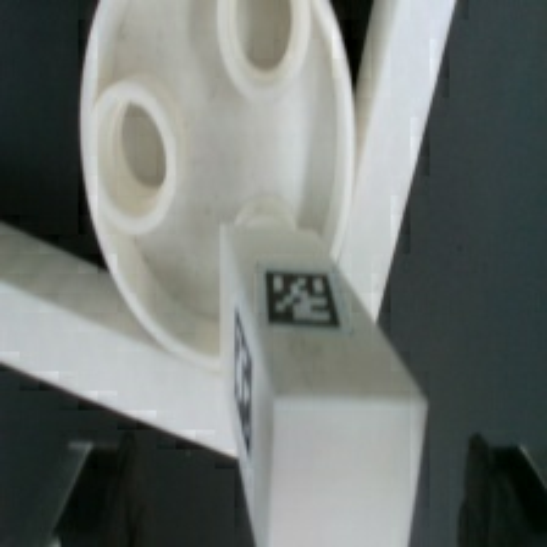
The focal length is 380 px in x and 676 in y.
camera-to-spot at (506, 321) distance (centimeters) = 19.9
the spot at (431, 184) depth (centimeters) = 18.2
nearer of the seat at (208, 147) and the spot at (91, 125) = spot at (91, 125)
